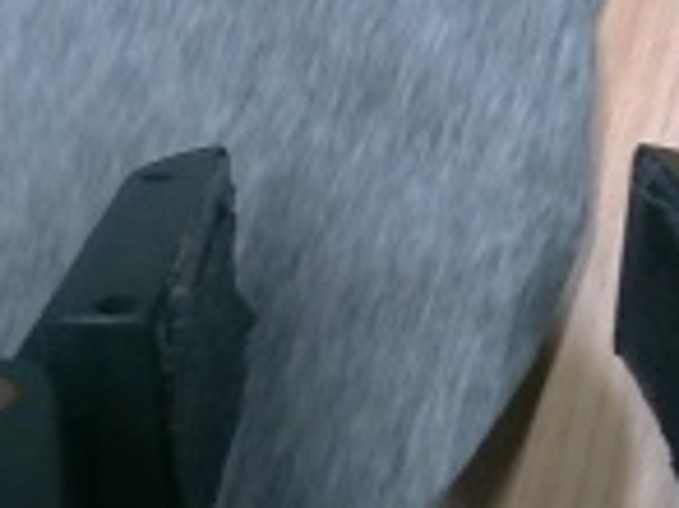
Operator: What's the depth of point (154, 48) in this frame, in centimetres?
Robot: 12.5 centimetres
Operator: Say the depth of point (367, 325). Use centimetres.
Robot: 11.3 centimetres
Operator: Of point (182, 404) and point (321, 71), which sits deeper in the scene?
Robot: point (321, 71)
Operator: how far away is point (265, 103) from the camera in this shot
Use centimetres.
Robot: 12.3 centimetres
